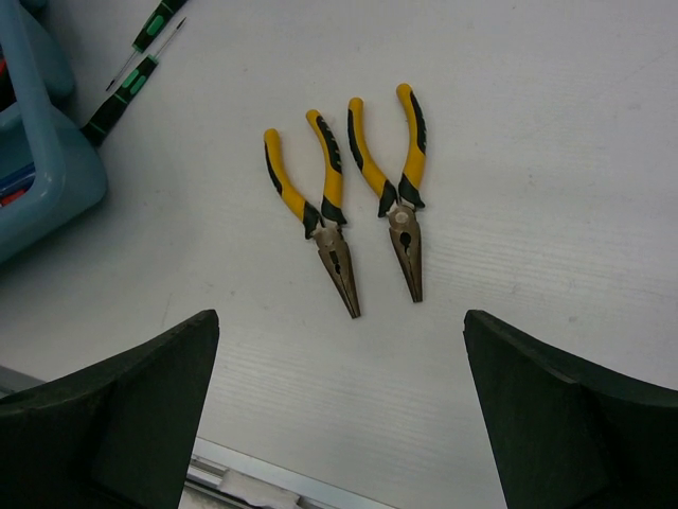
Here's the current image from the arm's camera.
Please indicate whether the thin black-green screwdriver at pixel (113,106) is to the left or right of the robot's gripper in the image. left
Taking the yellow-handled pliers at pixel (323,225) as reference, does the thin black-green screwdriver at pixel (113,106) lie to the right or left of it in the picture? left
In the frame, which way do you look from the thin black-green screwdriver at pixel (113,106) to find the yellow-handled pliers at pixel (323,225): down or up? down
